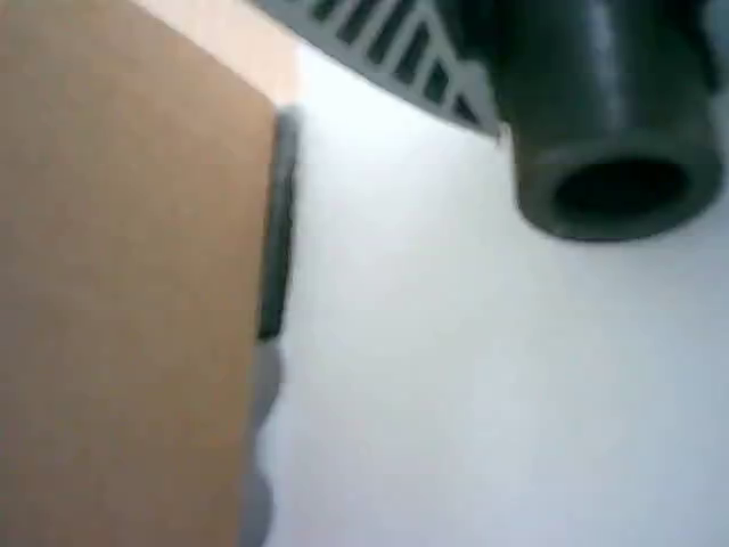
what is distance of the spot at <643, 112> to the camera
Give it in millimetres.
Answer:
66
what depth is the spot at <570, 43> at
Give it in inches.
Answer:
2.7
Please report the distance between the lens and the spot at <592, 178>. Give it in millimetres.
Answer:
84
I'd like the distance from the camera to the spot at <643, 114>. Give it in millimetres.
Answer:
66
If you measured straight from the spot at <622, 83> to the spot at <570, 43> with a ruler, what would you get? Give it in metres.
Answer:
0.009
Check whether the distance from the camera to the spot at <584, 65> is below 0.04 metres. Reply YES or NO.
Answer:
NO
